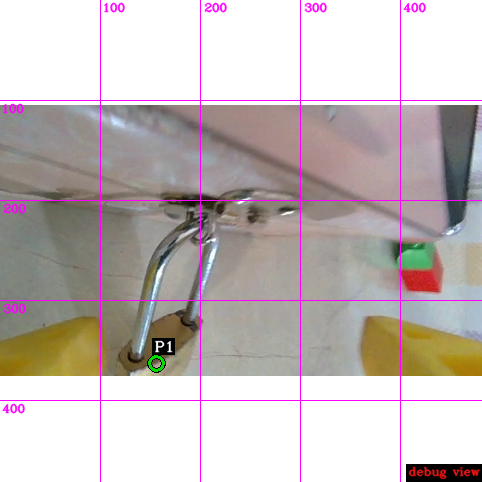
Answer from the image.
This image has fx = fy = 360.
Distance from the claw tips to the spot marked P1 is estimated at 2.8 cm.
